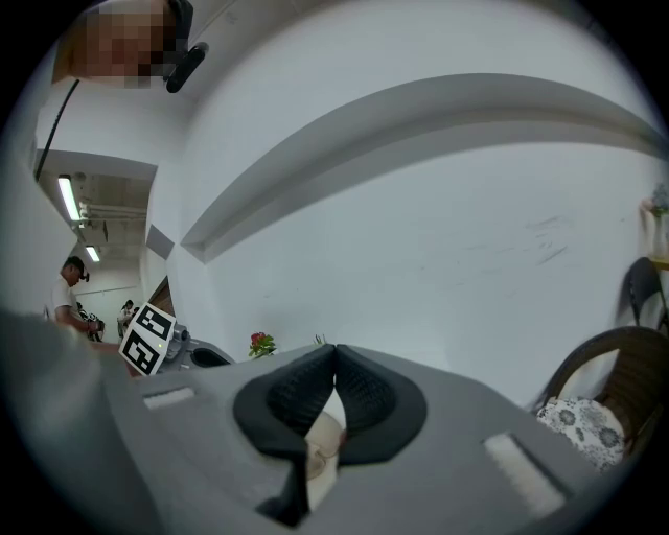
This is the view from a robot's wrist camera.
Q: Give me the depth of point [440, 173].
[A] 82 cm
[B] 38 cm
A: [B] 38 cm
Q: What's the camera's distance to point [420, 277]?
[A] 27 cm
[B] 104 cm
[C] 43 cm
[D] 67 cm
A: [C] 43 cm
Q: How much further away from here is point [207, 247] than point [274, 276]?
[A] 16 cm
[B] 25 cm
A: [B] 25 cm
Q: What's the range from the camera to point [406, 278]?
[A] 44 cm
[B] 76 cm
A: [A] 44 cm
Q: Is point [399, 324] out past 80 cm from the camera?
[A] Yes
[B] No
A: [B] No
